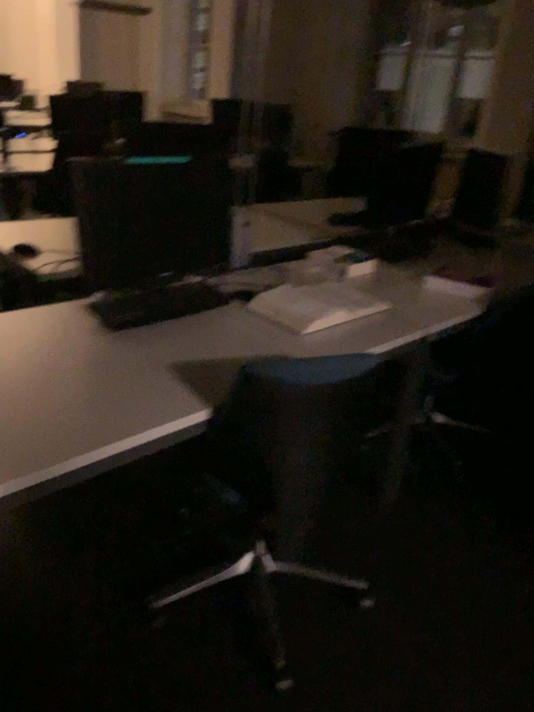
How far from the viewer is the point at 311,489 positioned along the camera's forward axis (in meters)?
1.45

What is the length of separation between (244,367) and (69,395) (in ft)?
1.29

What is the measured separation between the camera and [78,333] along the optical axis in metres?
1.61

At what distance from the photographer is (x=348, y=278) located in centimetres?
215

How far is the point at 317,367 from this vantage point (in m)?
1.28

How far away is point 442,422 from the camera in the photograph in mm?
2734

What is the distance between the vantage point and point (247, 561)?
180 centimetres

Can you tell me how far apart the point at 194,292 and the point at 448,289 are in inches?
37.0

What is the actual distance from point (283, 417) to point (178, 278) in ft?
2.45

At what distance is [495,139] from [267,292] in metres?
1.63

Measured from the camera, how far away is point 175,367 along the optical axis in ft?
4.85

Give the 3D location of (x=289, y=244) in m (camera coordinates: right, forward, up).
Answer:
(0.09, 2.32, 0.40)

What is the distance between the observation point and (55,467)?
3.63 feet

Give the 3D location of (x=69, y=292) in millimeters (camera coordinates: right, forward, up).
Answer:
(-728, 2207, 208)

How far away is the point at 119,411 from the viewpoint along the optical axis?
128 centimetres

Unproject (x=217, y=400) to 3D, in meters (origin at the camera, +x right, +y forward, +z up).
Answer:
(-0.11, 1.37, -0.12)
